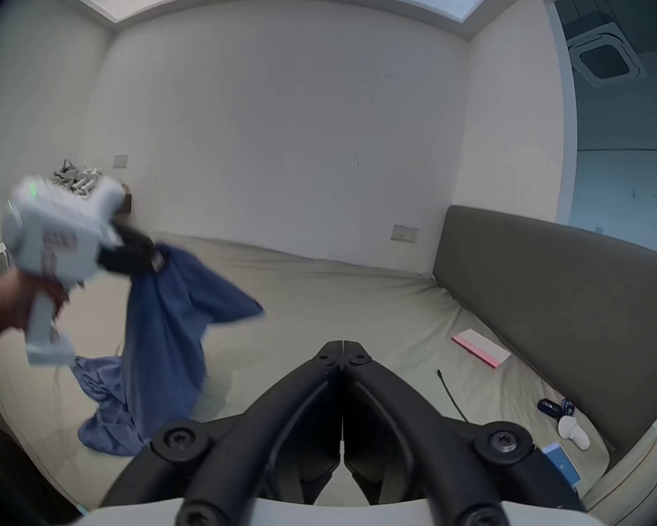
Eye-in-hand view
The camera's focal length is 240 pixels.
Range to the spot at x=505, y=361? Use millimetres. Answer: Close to 628 mm.
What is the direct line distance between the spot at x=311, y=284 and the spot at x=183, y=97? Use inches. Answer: Around 60 in, point to point.
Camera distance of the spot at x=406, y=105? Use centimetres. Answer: It's about 120 cm away.
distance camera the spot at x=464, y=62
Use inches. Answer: Estimated at 42 in.
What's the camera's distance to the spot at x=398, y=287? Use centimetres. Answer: It's roughly 123 cm from the lens.
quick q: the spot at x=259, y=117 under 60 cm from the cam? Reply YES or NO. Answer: NO.
